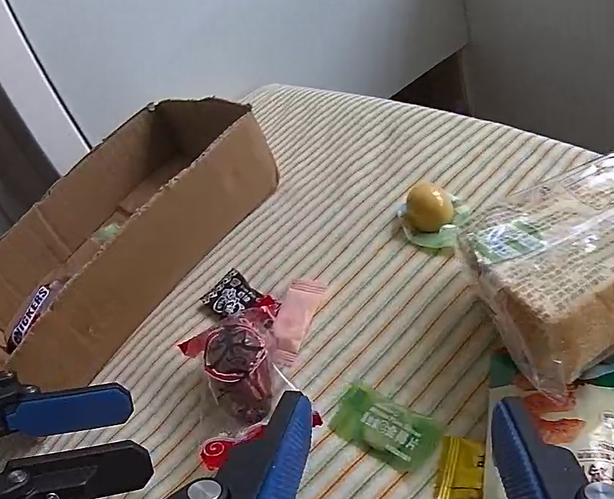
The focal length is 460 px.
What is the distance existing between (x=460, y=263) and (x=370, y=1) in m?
0.48

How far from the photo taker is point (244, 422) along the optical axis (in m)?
0.20

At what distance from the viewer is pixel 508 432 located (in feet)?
0.30

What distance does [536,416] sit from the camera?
0.15m

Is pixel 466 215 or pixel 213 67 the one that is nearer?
pixel 466 215

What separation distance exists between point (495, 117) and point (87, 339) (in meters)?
0.78

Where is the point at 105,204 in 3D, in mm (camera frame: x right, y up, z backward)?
(-189, 44, -392)

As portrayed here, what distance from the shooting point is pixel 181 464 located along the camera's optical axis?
0.20 metres

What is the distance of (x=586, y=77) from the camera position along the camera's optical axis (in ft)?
1.89

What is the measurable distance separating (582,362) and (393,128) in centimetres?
24.1

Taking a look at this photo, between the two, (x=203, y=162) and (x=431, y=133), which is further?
(x=431, y=133)

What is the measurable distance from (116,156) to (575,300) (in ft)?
1.26

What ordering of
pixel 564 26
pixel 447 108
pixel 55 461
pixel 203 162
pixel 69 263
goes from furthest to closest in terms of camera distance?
pixel 447 108 > pixel 564 26 > pixel 69 263 > pixel 203 162 > pixel 55 461

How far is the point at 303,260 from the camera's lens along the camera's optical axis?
0.869 ft

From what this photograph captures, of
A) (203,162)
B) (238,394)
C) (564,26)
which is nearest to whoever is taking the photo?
(238,394)

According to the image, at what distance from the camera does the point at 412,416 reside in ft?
0.57

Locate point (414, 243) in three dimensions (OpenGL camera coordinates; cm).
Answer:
(5.9, 0.4, -24.4)

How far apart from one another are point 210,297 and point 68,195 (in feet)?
0.67

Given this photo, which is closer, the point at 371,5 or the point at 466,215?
the point at 466,215

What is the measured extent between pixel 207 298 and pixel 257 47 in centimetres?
34.2

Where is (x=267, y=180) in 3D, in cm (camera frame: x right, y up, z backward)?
(-2.9, 4.9, -31.9)

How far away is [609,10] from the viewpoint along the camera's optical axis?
47.2cm

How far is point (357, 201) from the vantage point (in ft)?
0.93
